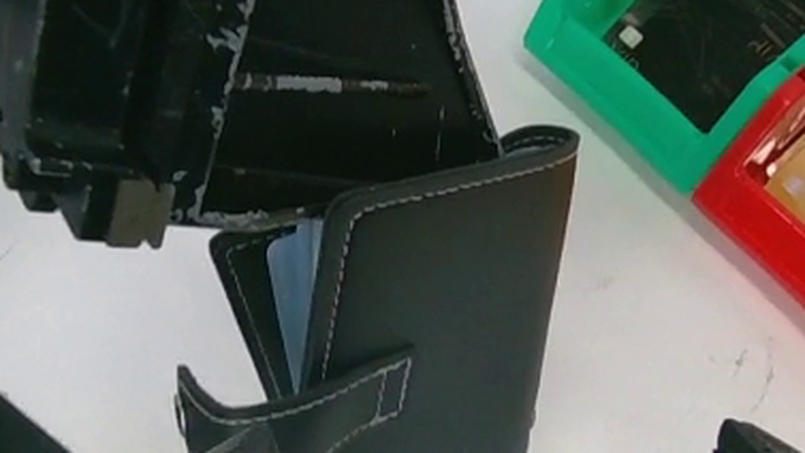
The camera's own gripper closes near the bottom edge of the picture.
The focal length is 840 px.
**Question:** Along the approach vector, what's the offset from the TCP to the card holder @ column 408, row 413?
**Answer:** 0.028 m

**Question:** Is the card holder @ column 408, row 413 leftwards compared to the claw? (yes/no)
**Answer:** yes

